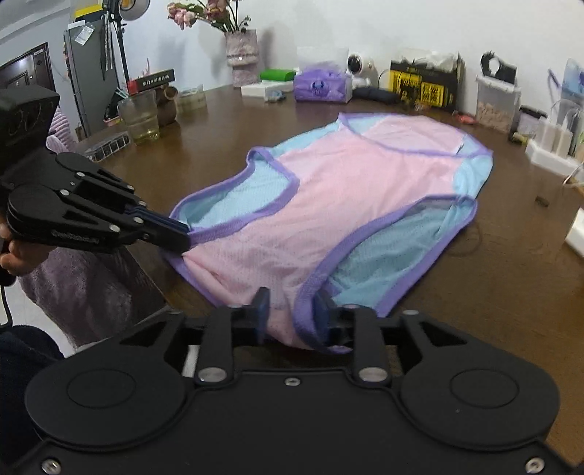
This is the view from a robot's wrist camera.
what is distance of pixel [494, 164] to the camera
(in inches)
13.2 inches.
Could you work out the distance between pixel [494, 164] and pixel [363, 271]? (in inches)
12.9 inches.
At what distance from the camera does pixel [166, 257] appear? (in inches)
8.2 inches.
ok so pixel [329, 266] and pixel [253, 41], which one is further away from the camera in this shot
Pixel [253, 41].
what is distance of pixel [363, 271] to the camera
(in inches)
7.5 inches.
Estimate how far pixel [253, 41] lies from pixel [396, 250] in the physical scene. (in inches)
38.2 inches.
